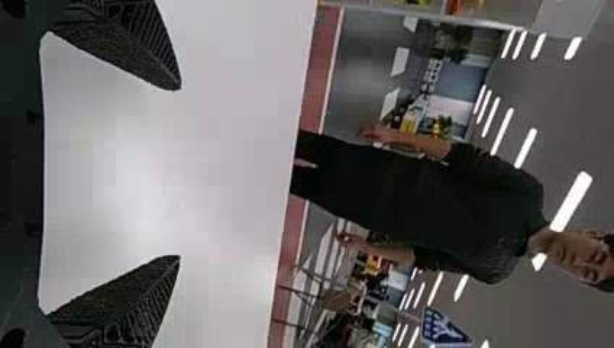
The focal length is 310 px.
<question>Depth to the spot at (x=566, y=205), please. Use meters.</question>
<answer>It's about 3.511 meters away.</answer>
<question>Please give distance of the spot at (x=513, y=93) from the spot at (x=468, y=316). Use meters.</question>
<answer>Approximately 4.529 meters.</answer>
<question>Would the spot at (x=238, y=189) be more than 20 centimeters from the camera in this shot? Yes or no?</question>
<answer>Yes</answer>
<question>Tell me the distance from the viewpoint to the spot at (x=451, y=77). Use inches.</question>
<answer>About 286.0 inches.</answer>
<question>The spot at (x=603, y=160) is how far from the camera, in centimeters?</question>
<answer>The depth is 317.2 centimeters.</answer>
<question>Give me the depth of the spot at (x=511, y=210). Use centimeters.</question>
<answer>The camera is 109.9 centimeters from the spot at (x=511, y=210).</answer>
